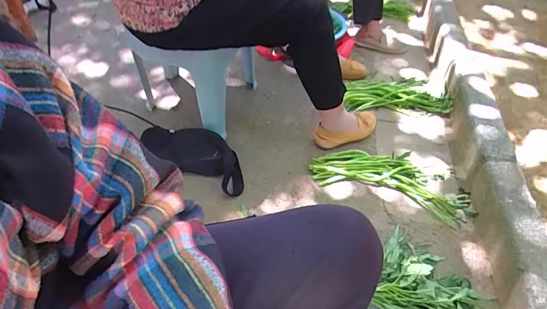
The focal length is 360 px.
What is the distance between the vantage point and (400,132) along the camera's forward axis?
1236mm

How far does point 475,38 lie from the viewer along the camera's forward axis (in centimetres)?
167.6

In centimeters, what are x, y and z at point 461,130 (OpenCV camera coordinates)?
(61.9, -8.0, 117.4)

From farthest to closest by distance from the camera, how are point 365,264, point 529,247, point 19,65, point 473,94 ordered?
point 473,94 > point 529,247 > point 365,264 > point 19,65

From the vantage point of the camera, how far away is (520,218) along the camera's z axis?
33.16 inches

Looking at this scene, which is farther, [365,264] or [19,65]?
[365,264]

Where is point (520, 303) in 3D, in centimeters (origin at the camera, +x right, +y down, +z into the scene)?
(52.4, 31.5, 75.5)

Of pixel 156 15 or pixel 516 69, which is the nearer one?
pixel 156 15

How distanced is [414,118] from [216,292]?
46.36 inches

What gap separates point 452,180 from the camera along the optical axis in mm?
1075

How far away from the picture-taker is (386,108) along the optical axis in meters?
1.287

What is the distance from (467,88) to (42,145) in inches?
51.69

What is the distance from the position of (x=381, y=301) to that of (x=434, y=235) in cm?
26.4

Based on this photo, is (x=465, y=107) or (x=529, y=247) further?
(x=465, y=107)

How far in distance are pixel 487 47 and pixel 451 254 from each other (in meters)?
1.253

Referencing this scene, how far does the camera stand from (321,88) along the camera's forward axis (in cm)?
116.5

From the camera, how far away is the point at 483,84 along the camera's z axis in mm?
1214

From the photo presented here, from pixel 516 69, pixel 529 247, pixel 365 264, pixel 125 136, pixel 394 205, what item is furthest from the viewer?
pixel 516 69

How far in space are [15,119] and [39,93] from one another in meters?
0.042

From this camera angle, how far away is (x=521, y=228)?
82.2cm

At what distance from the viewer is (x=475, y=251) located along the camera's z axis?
920 mm

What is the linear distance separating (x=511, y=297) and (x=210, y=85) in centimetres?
89.4

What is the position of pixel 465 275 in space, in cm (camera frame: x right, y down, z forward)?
(46.9, 29.5, 87.0)
